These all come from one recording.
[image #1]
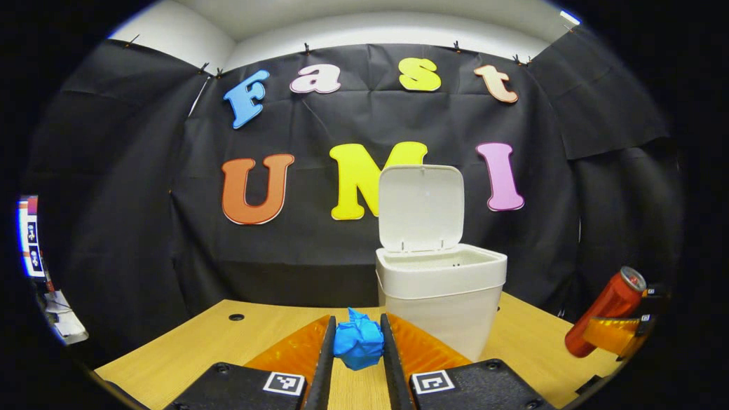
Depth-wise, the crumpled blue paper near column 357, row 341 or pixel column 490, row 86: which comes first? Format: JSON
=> {"result": "crumpled blue paper near column 357, row 341"}
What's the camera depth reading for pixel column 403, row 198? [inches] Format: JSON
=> {"result_in": 17.2}
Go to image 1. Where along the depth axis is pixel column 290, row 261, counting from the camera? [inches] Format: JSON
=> {"result_in": 26.5}
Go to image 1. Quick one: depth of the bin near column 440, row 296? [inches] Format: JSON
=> {"result_in": 9.5}
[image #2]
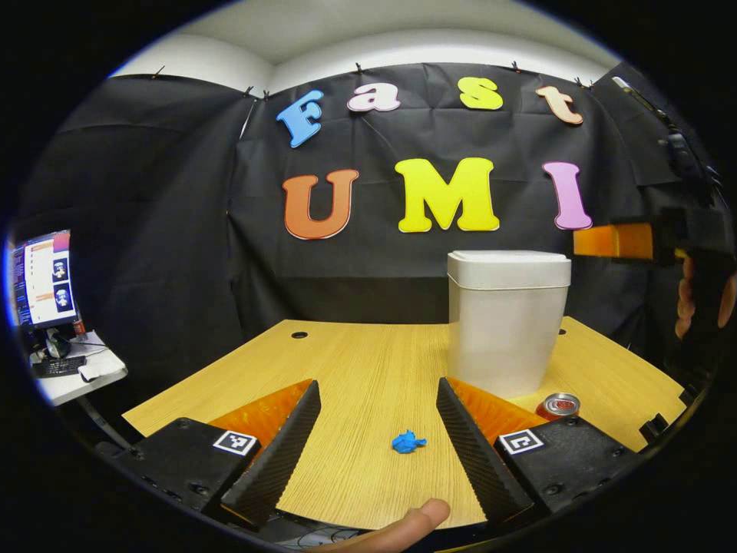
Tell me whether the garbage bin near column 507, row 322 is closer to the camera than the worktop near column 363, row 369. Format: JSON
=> {"result": true}
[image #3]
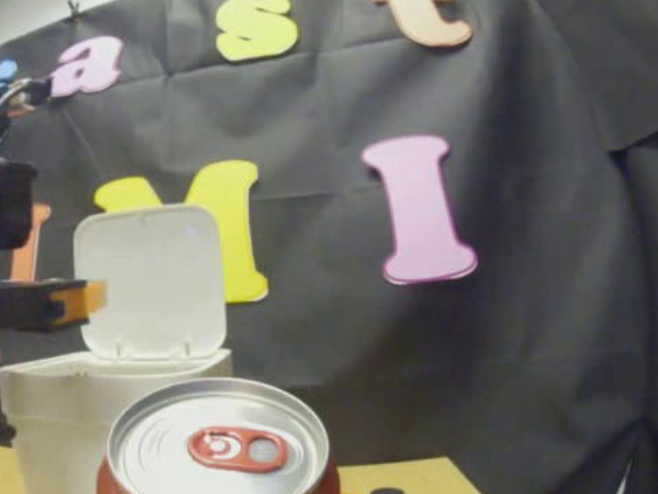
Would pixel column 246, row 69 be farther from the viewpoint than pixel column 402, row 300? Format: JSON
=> {"result": true}
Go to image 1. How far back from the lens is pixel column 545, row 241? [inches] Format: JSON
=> {"result_in": 25.0}
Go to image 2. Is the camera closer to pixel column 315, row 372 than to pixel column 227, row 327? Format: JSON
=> {"result": true}
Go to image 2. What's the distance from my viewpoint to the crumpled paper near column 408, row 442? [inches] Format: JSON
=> {"result_in": 9.5}
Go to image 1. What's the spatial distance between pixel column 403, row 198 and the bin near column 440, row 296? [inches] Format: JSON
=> {"result_in": 9.4}
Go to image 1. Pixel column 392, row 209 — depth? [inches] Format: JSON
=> {"result_in": 17.2}
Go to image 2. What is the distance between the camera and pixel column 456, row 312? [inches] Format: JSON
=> {"result_in": 14.6}
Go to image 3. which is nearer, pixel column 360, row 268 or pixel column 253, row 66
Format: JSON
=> {"result": "pixel column 360, row 268"}
